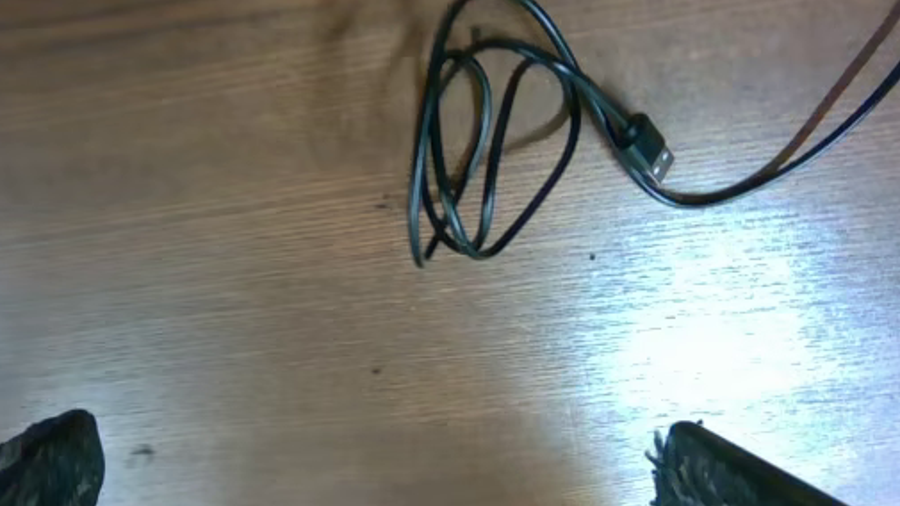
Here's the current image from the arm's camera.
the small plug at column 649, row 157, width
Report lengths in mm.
15
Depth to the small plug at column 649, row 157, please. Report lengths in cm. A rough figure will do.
20
